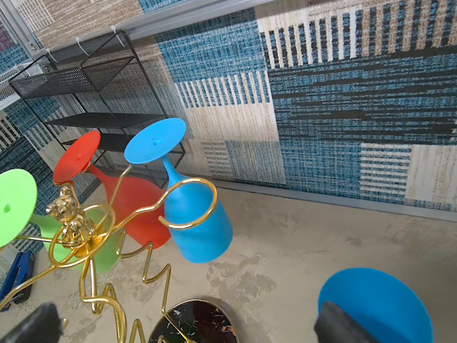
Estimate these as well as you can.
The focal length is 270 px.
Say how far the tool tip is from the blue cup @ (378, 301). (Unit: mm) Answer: About 265mm.
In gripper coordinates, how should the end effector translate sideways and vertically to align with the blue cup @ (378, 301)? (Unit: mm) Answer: 191mm right and 141mm down.
